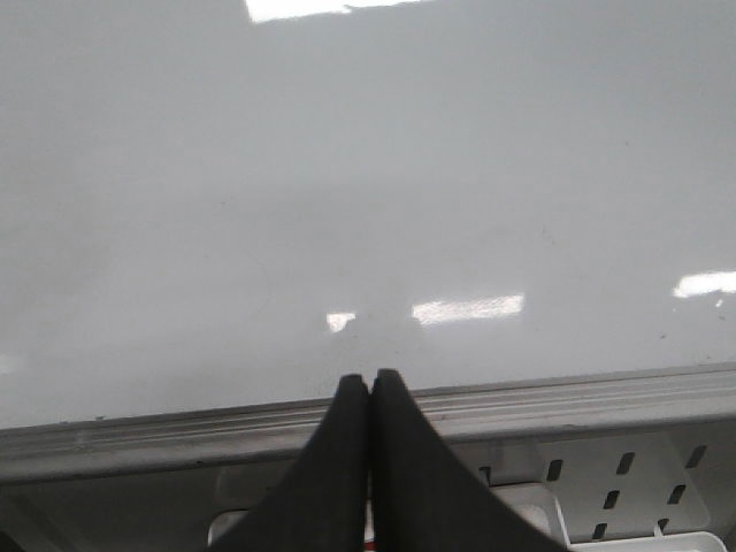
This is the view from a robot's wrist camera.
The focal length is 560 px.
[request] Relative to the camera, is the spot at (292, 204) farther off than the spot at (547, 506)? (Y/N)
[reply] N
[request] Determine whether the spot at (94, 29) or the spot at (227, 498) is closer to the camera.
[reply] the spot at (94, 29)
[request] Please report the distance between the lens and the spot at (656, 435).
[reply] 20.8 cm
